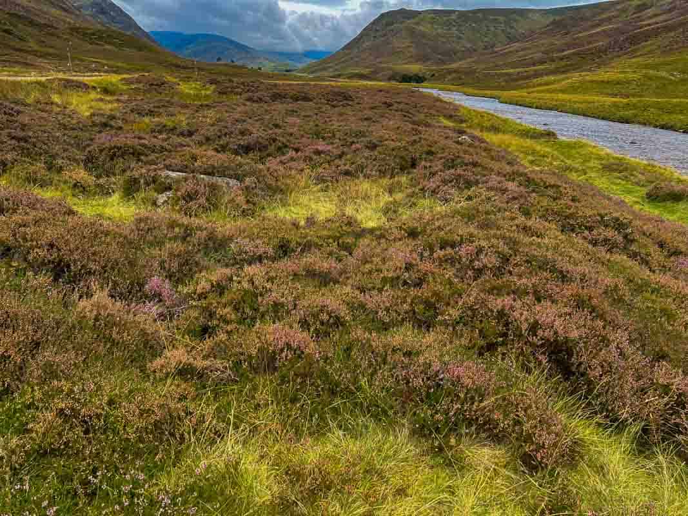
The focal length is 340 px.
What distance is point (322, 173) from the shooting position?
11.8m

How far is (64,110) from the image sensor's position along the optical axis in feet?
54.7

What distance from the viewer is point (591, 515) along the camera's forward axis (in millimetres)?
2338

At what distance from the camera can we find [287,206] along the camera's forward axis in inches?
374

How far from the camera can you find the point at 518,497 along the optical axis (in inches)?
101

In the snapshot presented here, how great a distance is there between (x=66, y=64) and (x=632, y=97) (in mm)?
102638

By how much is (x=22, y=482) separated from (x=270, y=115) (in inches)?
821

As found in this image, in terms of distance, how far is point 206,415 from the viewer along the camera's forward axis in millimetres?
2852

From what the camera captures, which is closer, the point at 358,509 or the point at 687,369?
the point at 358,509

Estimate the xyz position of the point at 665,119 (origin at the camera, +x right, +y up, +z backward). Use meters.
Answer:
(35.75, 15.37, -38.06)

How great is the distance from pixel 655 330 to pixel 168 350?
5.99m

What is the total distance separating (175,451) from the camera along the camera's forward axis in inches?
101

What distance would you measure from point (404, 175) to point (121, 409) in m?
11.3

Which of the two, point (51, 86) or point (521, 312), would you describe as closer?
point (521, 312)

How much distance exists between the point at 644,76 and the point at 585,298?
94.0 meters

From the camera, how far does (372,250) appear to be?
668cm

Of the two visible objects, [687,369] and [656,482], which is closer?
[656,482]

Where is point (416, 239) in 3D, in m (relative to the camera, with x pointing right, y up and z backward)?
(1.56, 0.39, -7.33)

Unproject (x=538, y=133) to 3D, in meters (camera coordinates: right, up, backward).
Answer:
(16.04, 10.31, -28.31)

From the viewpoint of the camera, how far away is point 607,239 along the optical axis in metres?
8.09

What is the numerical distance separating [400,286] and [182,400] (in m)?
3.35

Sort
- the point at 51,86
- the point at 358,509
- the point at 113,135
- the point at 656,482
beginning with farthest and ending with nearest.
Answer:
the point at 51,86 → the point at 113,135 → the point at 656,482 → the point at 358,509

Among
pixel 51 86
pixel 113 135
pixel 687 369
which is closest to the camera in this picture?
pixel 687 369
